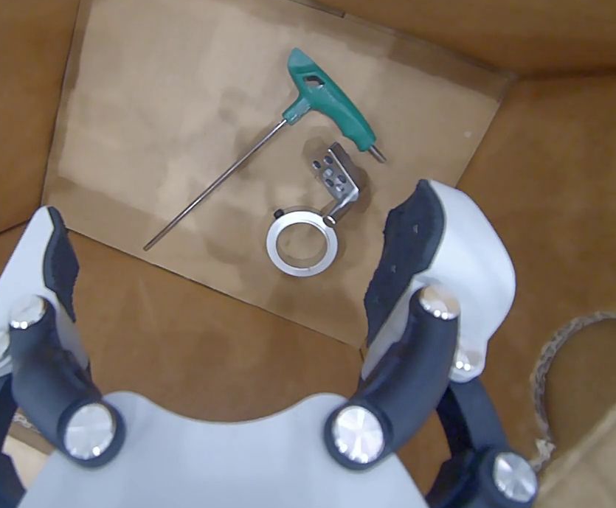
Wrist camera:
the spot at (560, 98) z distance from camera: 179 mm
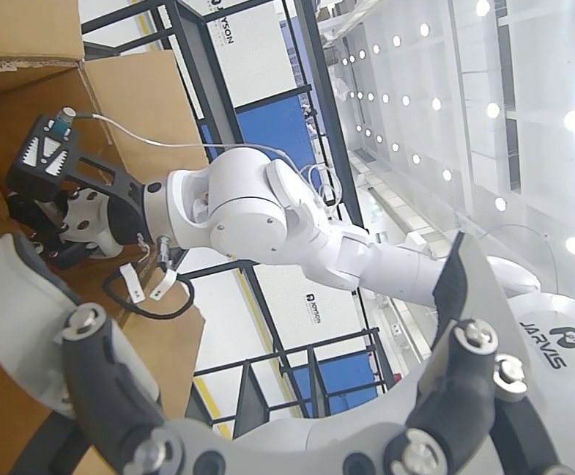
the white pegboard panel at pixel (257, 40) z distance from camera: 2738 mm
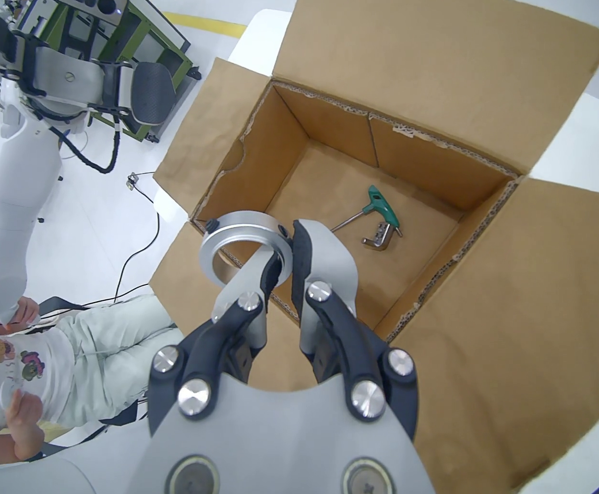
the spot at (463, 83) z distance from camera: 182 mm
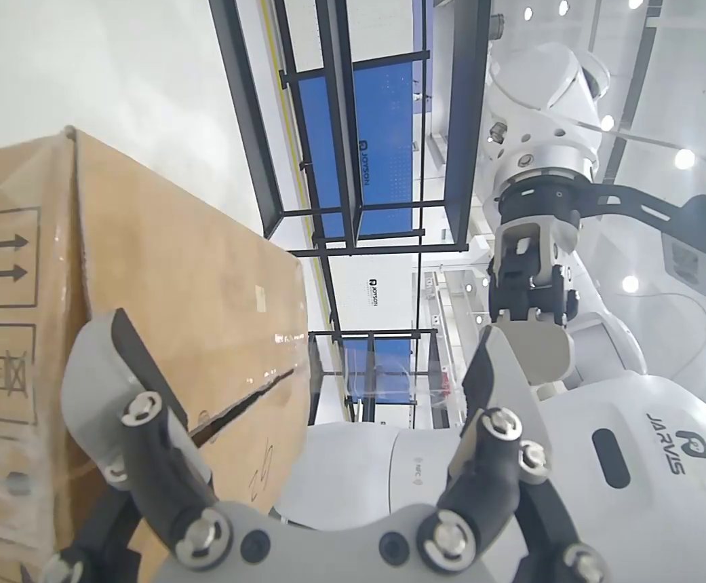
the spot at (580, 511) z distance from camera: 329 mm
